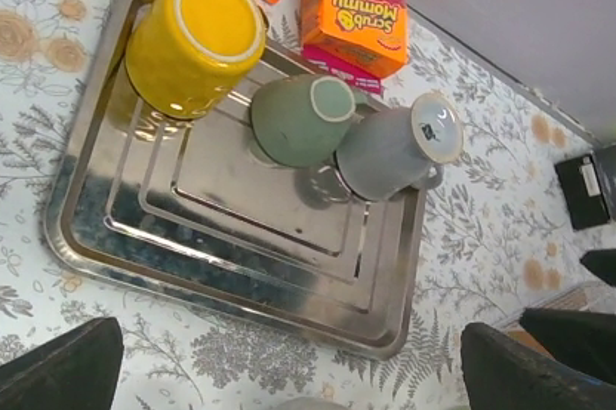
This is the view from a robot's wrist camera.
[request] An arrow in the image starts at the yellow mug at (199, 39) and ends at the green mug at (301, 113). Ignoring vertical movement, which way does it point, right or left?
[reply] Right
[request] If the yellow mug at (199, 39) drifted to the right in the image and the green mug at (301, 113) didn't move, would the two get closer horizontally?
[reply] Yes
